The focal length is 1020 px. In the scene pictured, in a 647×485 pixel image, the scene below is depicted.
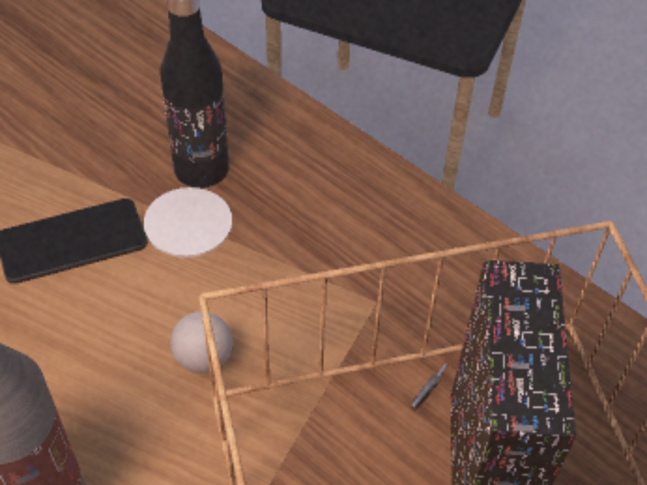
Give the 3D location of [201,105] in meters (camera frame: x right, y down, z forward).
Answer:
(-0.119, -0.132, 1.003)

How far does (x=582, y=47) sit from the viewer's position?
2529 mm

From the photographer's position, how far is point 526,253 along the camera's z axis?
104.8cm

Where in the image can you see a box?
(509, 403)

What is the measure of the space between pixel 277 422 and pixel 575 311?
30.2cm

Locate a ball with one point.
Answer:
(193,341)

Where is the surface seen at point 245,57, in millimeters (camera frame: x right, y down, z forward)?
(-92, -218, 1223)

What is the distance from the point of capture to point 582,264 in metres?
2.106

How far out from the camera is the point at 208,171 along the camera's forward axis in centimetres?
107.6

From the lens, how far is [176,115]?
101.6 centimetres

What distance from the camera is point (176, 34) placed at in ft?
3.131

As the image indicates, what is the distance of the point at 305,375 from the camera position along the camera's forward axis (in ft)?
3.091

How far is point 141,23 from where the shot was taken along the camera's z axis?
125.6 centimetres

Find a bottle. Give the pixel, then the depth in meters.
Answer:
(193, 92), 0.988 meters
